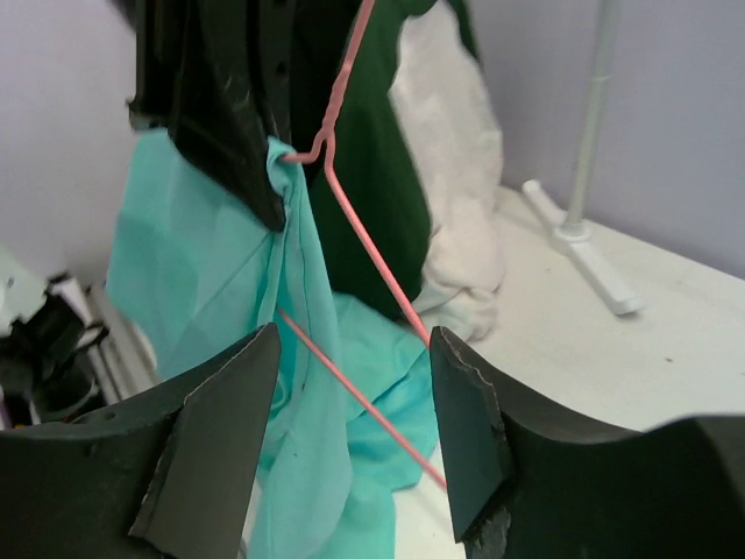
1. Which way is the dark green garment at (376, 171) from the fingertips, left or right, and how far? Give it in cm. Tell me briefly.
About 0.8 cm right.
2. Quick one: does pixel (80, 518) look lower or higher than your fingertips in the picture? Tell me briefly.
Pixel (80, 518) is lower in the picture.
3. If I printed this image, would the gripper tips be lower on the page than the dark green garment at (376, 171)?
Yes.
